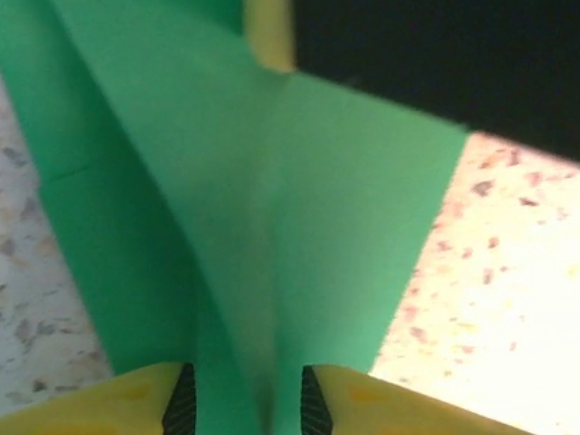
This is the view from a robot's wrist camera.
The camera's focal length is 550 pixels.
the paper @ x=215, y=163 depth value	0.096 m
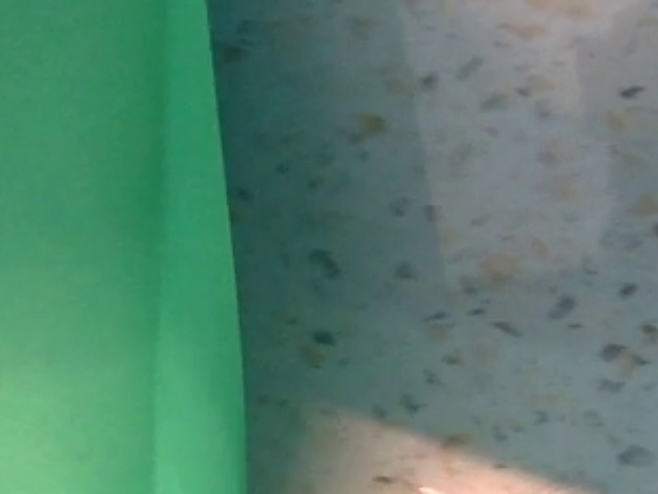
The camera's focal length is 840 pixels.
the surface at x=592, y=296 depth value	0.105 m
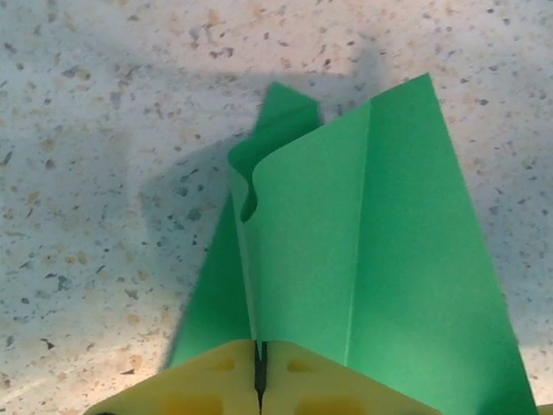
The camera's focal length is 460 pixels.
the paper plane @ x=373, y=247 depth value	0.138 m
